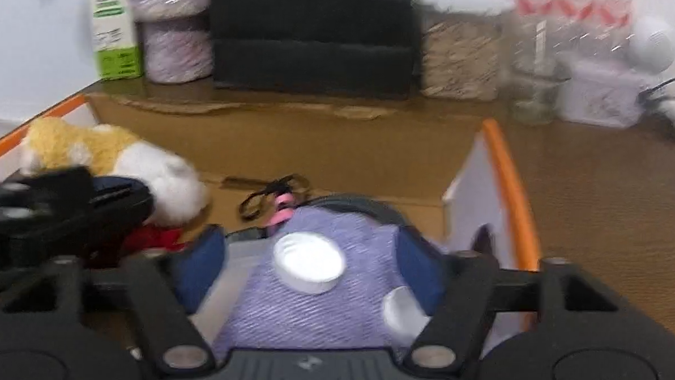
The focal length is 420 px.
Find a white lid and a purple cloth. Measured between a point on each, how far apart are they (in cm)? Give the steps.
White lid: pixel (309, 262), depth ≈ 17.5 cm
Purple cloth: pixel (271, 316), depth ≈ 15.5 cm
Offset across the image ≈ 2.2 cm
Depth offset = 17.5 − 15.5 = 2.0 cm
Straight-line distance = √(offset across the image² + depth offset²) = √(2.2² + 2.0²) = 3.0 cm
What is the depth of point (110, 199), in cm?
19.5
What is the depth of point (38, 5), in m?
0.730
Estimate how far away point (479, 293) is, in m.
0.075
